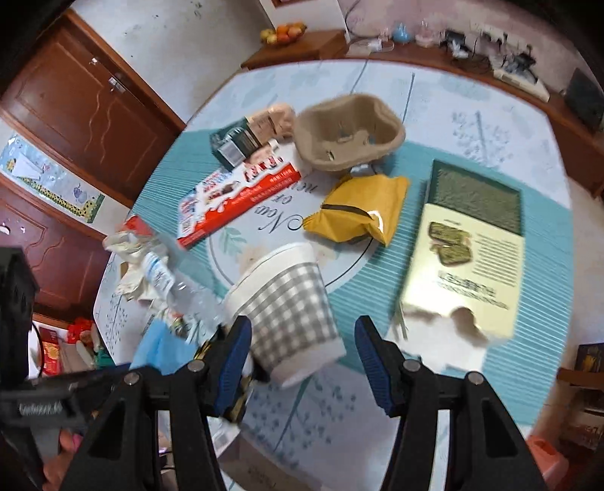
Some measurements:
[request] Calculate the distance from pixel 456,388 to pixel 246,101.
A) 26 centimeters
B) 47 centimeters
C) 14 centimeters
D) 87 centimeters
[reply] B) 47 centimeters
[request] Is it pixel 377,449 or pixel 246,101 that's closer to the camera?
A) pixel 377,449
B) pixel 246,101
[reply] A) pixel 377,449
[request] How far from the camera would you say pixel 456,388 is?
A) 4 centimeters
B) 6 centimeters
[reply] B) 6 centimeters
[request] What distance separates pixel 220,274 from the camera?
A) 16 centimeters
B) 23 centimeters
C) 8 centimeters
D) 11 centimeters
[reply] B) 23 centimeters
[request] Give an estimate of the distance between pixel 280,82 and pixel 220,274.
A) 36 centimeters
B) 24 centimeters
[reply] A) 36 centimeters
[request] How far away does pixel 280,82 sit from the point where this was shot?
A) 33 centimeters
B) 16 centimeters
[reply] A) 33 centimeters
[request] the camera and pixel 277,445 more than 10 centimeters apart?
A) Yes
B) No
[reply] A) Yes
